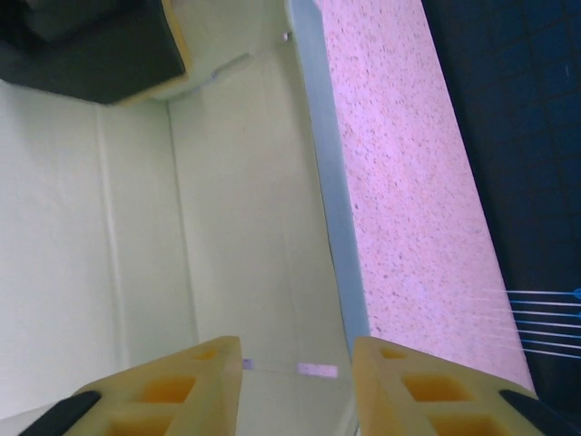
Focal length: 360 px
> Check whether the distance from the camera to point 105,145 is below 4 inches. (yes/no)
no
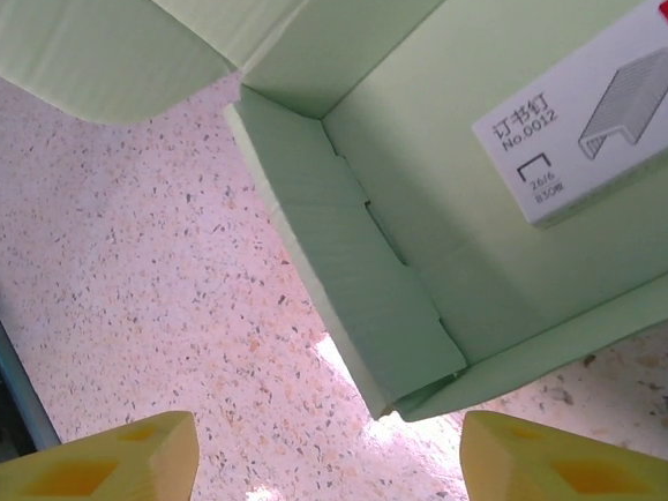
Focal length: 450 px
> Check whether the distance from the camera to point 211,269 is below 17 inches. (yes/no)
yes
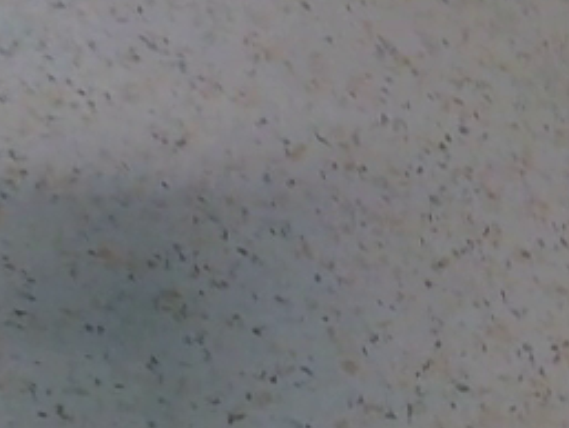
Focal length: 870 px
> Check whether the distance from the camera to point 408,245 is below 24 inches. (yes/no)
yes
